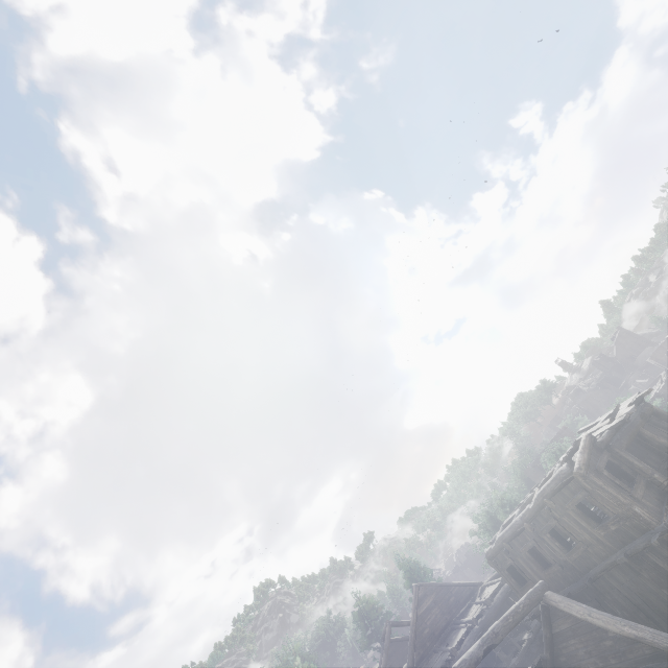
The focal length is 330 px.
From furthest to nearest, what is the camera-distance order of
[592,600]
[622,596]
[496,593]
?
[496,593]
[592,600]
[622,596]

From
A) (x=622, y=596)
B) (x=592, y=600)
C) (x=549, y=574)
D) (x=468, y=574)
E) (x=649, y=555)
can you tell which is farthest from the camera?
(x=468, y=574)

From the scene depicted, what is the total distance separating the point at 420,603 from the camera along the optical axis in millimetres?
24062

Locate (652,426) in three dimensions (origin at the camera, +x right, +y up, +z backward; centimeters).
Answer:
(1717, -497, -1798)

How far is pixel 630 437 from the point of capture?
14.1m

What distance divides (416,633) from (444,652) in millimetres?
2324

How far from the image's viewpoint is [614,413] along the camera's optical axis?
14148 mm

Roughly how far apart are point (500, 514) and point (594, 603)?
1729 cm

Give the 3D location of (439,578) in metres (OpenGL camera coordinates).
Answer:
(13.03, -30.11, -41.09)

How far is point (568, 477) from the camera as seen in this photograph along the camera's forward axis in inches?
520

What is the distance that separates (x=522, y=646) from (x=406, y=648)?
17.0m

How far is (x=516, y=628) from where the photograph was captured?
23344 mm

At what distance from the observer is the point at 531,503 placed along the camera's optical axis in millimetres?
15250

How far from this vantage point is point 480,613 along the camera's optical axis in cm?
2223

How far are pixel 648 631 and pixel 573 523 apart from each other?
405cm

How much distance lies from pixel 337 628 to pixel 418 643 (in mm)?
76039

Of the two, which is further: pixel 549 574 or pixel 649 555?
pixel 549 574

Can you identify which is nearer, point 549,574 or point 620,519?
point 620,519

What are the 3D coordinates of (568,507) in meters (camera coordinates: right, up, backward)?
(9.49, -7.04, -13.52)

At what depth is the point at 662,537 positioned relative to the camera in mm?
11055

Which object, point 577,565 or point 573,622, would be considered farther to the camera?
point 577,565

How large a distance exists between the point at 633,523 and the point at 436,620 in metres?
18.0

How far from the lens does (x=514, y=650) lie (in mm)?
21406
